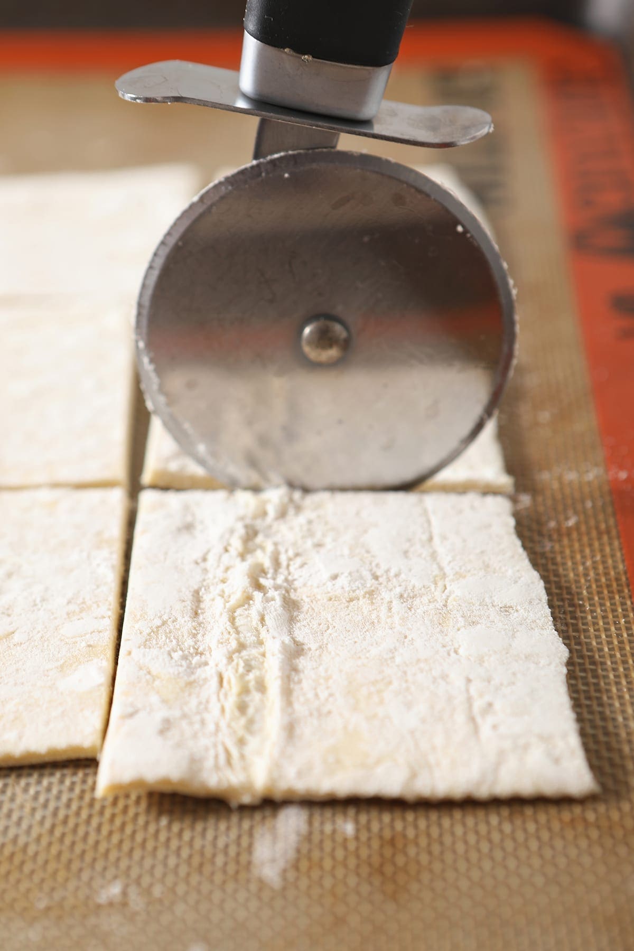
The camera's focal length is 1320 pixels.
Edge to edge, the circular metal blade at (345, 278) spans 3 inches.
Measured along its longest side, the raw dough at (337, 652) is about 3 inches.
